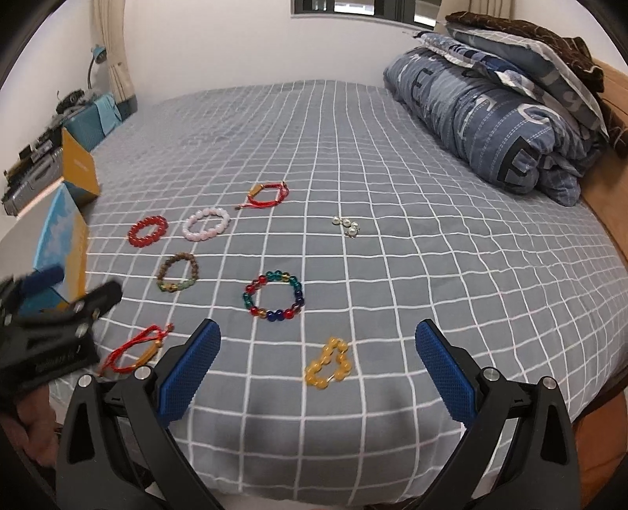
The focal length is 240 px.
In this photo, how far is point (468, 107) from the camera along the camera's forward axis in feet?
1.385

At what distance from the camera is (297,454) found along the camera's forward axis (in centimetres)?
14.2

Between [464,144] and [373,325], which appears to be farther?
[464,144]

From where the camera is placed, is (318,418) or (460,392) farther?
(318,418)

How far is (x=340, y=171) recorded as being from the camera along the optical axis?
44.9 centimetres

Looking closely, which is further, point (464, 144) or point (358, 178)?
point (464, 144)

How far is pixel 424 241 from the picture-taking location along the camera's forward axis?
12.23 inches

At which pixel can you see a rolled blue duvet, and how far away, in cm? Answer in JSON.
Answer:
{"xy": [490, 117], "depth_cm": 37.0}

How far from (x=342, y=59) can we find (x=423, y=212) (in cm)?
101.4

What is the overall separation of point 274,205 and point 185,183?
225 millimetres

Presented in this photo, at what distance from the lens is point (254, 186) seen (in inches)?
15.75

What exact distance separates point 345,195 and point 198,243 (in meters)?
0.237

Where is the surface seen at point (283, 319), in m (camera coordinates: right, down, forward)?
(-0.037, 0.065, 0.235)

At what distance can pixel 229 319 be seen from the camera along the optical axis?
0.751ft

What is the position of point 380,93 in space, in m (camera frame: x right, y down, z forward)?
(0.272, -0.735, 0.896)

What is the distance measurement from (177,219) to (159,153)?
0.426 meters

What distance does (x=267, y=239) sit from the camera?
0.307 metres

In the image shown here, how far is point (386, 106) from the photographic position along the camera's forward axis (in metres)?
0.813

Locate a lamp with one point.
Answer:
(98,53)

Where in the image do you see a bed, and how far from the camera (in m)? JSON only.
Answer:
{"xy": [392, 195], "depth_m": 0.385}
